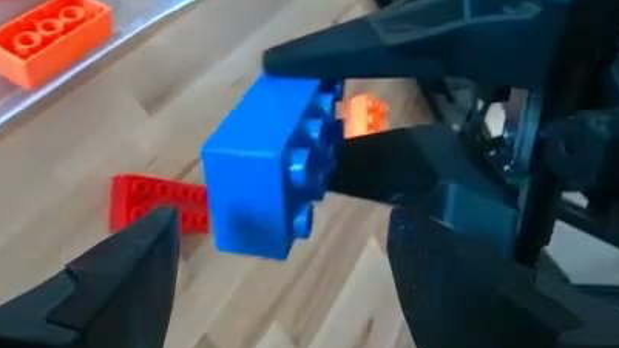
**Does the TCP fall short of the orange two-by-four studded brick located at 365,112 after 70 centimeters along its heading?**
No

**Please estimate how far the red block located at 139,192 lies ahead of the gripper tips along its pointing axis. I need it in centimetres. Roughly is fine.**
18 centimeters

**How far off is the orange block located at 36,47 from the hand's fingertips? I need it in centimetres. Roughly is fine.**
21 centimeters

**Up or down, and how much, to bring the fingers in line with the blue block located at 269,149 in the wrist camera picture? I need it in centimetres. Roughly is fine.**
1 centimeter up

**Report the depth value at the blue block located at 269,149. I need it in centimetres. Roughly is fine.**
13 centimeters

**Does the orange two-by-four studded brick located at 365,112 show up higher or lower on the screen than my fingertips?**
Higher

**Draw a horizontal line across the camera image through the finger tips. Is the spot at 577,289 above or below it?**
Below

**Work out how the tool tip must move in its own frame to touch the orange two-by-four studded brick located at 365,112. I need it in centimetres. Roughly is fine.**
10 centimeters to the right, 8 centimeters down and 37 centimeters forward

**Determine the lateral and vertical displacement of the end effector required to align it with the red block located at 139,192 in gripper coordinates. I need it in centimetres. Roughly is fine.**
8 centimeters to the left and 8 centimeters down

